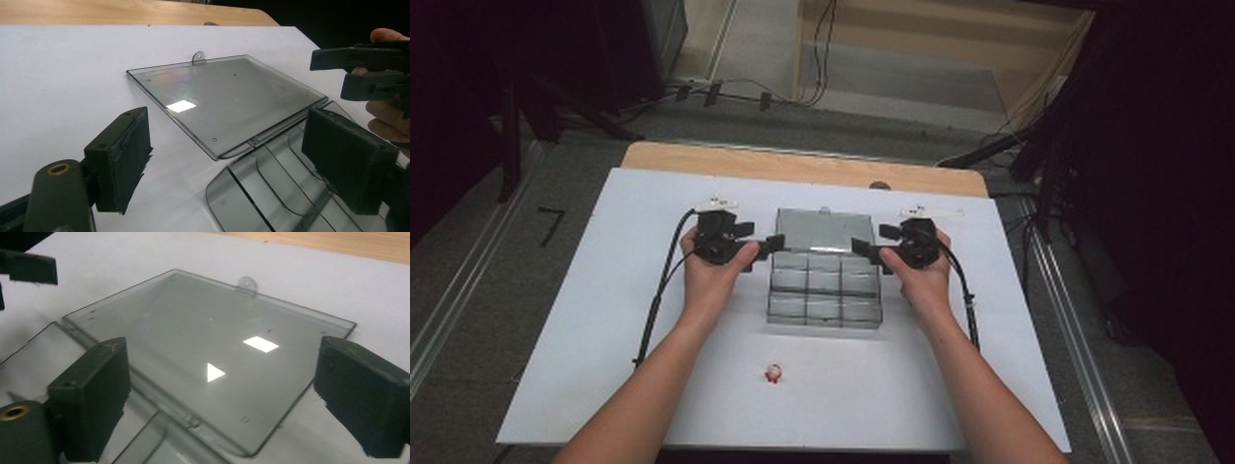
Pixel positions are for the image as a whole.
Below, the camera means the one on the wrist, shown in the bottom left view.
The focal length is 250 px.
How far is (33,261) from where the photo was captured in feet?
0.696

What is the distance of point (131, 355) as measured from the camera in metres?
0.212

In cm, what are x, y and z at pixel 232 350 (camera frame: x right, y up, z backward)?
(2.0, -0.2, -18.6)

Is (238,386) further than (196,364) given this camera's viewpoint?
No

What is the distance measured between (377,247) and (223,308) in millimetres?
170

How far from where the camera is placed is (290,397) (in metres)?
0.152

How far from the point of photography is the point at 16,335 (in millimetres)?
280

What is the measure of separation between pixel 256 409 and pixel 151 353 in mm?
99

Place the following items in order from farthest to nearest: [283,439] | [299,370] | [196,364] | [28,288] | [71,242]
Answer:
1. [71,242]
2. [28,288]
3. [196,364]
4. [299,370]
5. [283,439]

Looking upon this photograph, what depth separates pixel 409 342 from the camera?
154 millimetres

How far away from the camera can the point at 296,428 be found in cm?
14.0

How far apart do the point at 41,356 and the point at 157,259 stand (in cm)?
16.6

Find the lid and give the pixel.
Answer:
[209,358]

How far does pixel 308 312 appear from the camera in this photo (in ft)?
0.621

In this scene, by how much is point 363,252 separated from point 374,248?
1.1cm

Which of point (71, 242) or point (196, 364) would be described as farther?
point (71, 242)

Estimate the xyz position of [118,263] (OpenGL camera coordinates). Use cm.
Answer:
(-11.1, 11.0, -31.9)

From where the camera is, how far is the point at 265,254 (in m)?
0.249
